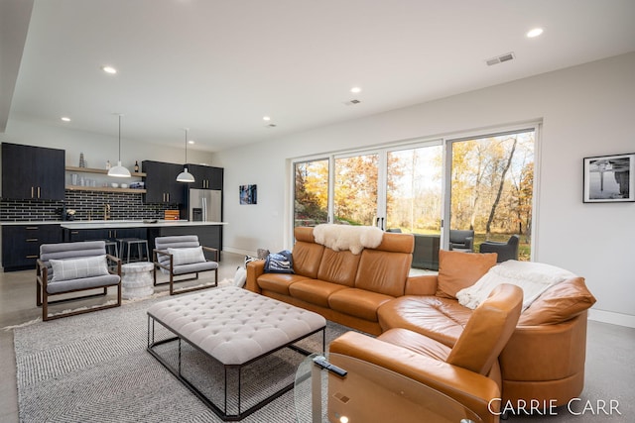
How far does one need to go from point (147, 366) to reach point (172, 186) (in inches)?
249

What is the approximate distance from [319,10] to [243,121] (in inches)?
141

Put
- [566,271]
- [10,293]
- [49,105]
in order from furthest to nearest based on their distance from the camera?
1. [49,105]
2. [10,293]
3. [566,271]

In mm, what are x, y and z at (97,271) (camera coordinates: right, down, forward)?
(-2652, 730, 3602)

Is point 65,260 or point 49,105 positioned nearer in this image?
point 65,260

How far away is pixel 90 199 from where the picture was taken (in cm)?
698

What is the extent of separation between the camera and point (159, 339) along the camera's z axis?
2861 mm

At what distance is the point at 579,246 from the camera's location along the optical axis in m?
3.47

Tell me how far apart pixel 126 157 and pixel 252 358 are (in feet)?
24.5

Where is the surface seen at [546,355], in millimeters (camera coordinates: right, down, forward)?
(1330, 836, 1735)

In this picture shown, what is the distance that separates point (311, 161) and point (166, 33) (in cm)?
396

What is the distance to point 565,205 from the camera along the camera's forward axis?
3.56 m

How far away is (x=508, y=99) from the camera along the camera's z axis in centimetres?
391

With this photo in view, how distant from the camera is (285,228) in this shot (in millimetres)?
6895

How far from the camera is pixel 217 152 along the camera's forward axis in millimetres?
9008

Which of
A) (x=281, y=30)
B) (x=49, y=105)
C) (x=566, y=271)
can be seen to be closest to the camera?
(x=566, y=271)

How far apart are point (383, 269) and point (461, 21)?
8.03 ft

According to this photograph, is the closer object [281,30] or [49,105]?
[281,30]

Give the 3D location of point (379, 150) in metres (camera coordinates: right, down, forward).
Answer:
(1.12, -1.11, 5.41)

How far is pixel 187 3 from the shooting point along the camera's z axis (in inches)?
96.9

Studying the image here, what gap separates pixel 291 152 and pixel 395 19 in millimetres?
4269

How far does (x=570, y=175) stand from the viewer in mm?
3529
